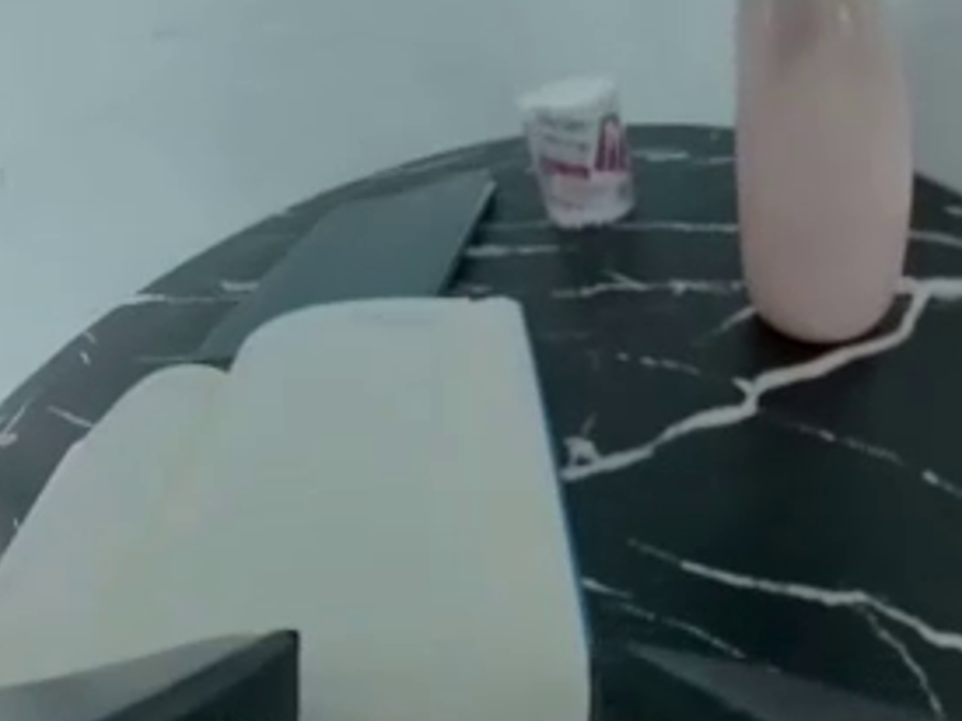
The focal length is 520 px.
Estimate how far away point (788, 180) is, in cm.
14.4
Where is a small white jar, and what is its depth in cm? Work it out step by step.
Pixel: (571, 148)
Edges: (565, 83), (594, 224)
Size in the image = sqrt((594 - 565)**2 + (224 - 83)**2) = 144 px
Physical size ~ 7.9 cm
Depth = focal length * physical size / size in the image = 520 * 7.9 / 144 = 28.5 cm
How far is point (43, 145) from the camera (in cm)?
48.1
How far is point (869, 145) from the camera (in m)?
0.121
